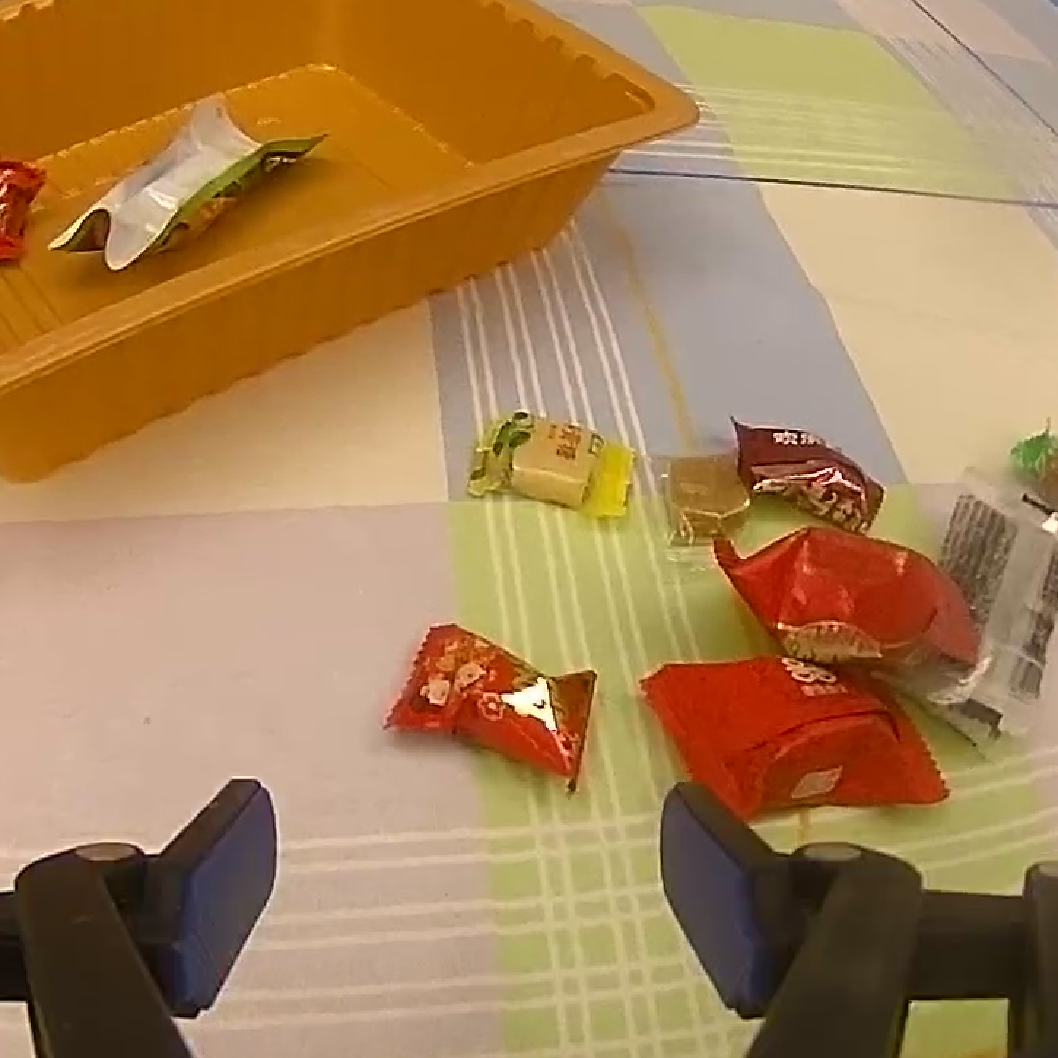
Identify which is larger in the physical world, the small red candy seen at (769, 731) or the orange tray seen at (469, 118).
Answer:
The orange tray.
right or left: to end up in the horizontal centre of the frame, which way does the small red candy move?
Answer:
Left.
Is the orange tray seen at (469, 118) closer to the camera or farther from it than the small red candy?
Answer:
Farther.
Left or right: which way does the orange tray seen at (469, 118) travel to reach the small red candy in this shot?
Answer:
Right.
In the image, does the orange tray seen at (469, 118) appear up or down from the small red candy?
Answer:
Up.
